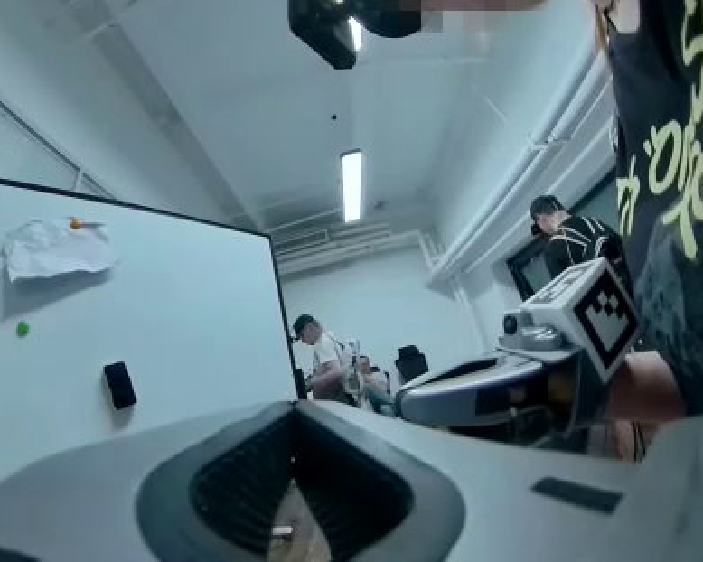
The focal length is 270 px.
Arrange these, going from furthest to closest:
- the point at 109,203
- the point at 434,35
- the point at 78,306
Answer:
the point at 434,35
the point at 109,203
the point at 78,306

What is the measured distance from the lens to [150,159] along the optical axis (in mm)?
1999

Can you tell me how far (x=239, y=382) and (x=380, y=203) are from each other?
11.347 feet

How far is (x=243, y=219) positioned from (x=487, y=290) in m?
3.555

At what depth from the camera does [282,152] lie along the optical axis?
9.605 feet

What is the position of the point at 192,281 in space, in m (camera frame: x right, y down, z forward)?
(-0.498, 0.002, 0.766)

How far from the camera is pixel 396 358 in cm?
365.8

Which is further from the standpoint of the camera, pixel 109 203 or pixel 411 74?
pixel 411 74

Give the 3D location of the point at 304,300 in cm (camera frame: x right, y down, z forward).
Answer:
(-68.2, 29.6, 396.6)

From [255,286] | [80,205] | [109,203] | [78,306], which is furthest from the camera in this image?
[255,286]

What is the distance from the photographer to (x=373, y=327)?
3802 mm

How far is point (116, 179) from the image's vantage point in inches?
58.85

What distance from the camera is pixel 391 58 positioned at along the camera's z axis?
6.884ft

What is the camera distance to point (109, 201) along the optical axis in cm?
62.5

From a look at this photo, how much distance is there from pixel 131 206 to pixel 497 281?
3.502 metres

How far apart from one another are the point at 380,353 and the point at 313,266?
1.594m

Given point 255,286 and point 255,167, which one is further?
point 255,167

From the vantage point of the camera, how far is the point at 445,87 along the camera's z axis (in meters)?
2.516

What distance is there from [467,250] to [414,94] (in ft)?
5.949

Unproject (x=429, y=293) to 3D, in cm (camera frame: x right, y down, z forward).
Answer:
(110.6, 18.0, 393.7)

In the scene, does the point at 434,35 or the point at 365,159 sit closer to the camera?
the point at 434,35

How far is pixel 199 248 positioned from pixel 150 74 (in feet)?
7.562

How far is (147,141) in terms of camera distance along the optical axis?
194.3 centimetres
